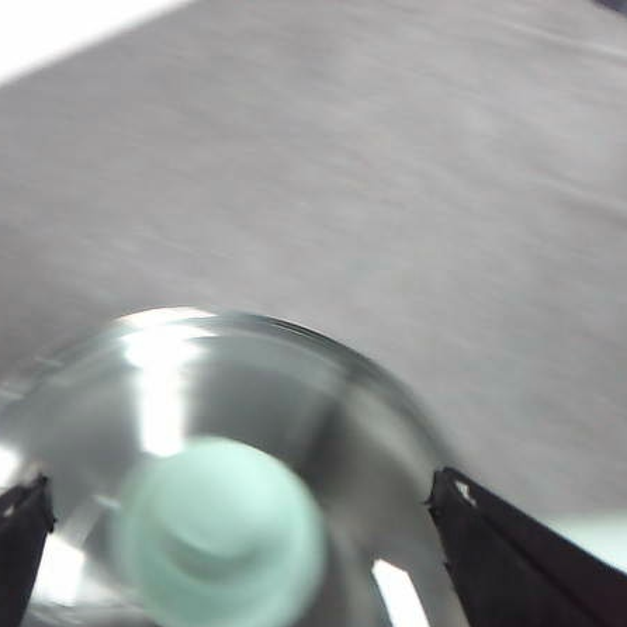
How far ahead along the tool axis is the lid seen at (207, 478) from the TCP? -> 0.8 inches
